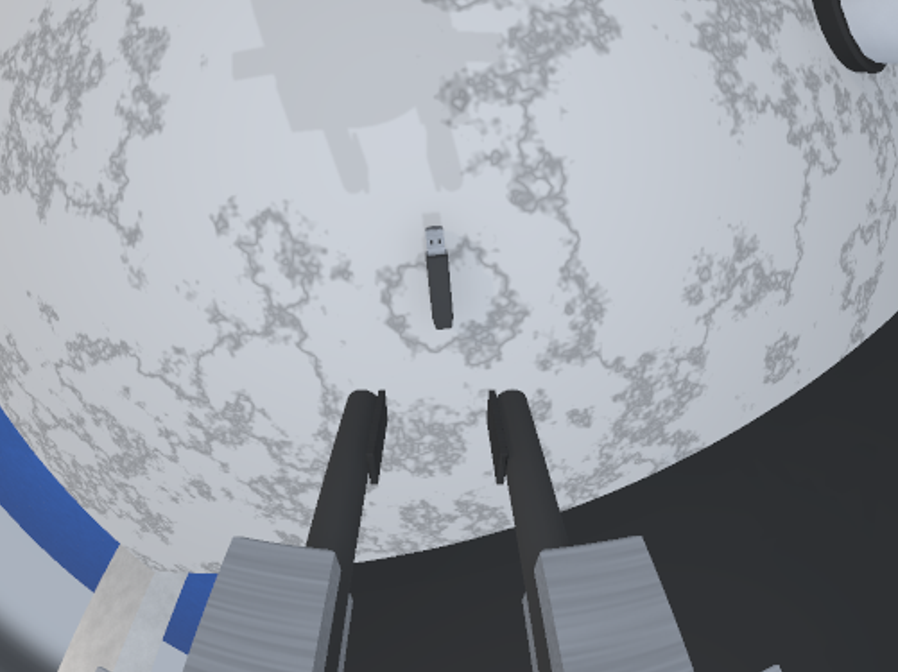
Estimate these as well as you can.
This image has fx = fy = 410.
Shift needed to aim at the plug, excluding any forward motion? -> 0.1 centimetres right / 1.0 centimetres up
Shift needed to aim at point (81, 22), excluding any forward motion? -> 20.5 centimetres left / 16.9 centimetres up
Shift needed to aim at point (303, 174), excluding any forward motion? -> 6.2 centimetres left / 5.8 centimetres up
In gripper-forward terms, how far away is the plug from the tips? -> about 7.8 centimetres
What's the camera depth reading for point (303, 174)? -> about 17.5 centimetres
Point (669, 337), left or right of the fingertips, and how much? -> 13.8 centimetres right
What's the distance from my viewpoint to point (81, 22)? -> about 13.0 centimetres
